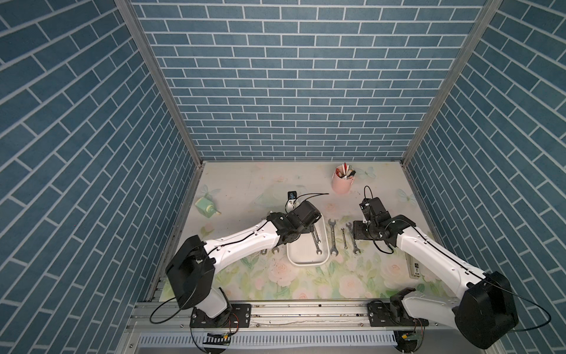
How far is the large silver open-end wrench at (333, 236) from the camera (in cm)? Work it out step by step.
Opposite edges: (332, 221), (334, 251)
True size ~ 13.3 cm
Apparent size = sqrt((334 - 332)**2 + (251 - 221)**2) = 30 px
Focal length ~ 220 px
Distance = focal length * true size / apparent size = 220 * 13.3 / 30 = 97.5 cm
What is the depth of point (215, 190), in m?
1.10
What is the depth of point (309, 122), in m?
1.07
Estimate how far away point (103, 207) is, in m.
0.64
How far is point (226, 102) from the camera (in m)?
0.99
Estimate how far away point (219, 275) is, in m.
0.84
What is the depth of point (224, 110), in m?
1.02
